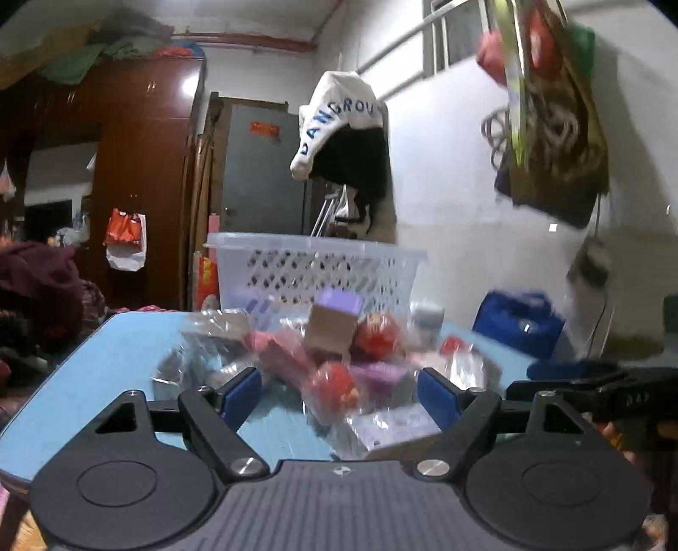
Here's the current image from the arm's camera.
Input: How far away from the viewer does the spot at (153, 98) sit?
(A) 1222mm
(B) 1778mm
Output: B
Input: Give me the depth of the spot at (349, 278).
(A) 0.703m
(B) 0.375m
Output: B
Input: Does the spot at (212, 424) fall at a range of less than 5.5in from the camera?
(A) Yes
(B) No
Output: A
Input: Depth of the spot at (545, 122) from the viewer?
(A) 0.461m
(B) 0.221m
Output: A
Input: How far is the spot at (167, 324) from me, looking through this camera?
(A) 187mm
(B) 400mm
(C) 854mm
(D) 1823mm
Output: B
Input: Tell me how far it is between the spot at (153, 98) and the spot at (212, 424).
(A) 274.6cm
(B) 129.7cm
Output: A
